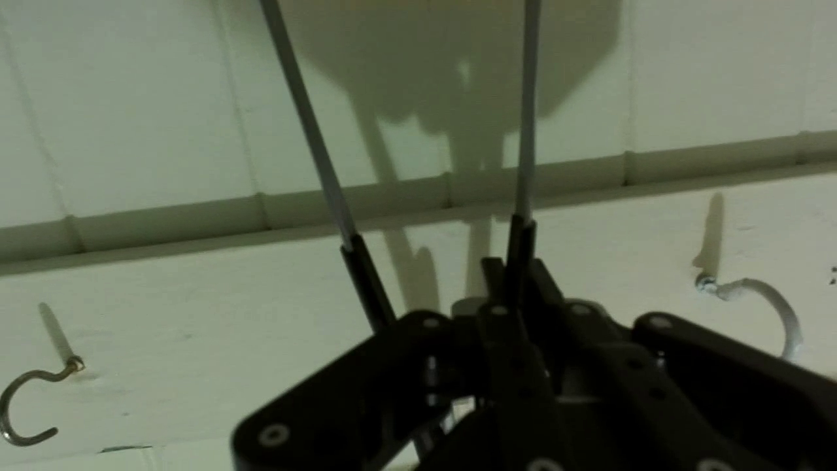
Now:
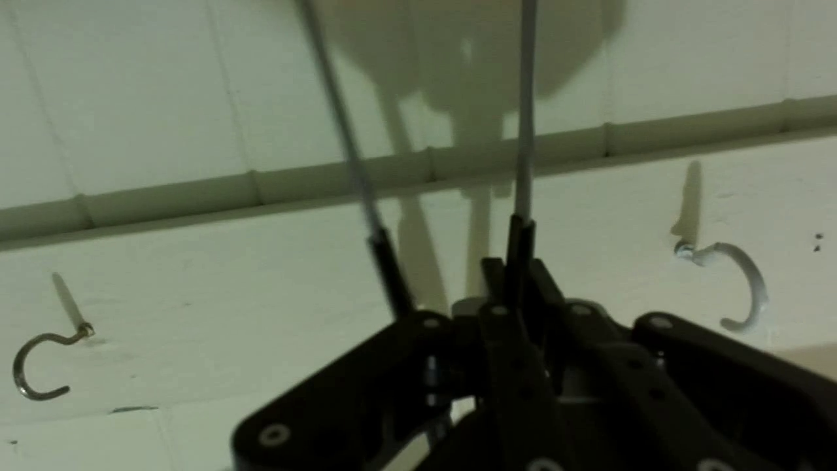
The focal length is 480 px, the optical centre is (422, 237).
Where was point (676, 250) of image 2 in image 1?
[697, 283]
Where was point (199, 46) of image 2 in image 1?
[207, 64]
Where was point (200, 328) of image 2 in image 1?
[201, 362]
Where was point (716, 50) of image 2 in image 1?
[737, 81]
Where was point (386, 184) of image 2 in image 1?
[401, 210]
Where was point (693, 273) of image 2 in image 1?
[717, 307]
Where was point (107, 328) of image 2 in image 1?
[99, 361]
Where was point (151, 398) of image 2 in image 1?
[144, 436]
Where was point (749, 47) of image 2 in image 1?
[768, 79]
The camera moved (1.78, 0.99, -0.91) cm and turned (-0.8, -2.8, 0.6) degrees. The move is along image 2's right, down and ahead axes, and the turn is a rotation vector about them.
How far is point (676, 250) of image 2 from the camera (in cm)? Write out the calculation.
Match in image 1: (697, 283)
Lens distortion: small
With the camera's turn undone = (697, 283) rotated by (0.8, 2.8, -0.6) degrees = (729, 274)
Shift in x = 729 - 676 = 53 px
Pixels from centre = 729 - 422 = 307 px
Depth = (focal length × move right - pixels from centre × move ahead) / shift = (480 × 1.78 - 307 × (-0.91)) / 53 = (854.4 - (-279.37)) / 53 = 1133.77 / 53 = 21.4 cm
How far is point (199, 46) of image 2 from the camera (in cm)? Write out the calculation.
Match in image 1: (207, 64)
Lens distortion: small
With the camera's turn undone = (207, 64) rotated by (0.8, 2.8, -0.6) degrees = (232, 62)
Shift in x = 232 - 199 = 33 px
Pixels from centre = 232 - 422 = -190 px
Depth = (focal length × move right - pixels from centre × move ahead) / shift = (480 × 1.78 - (-190) × (-0.91)) / 33 = (854.4 - 172.9) / 33 = 681.5 / 33 = 20.7 cm
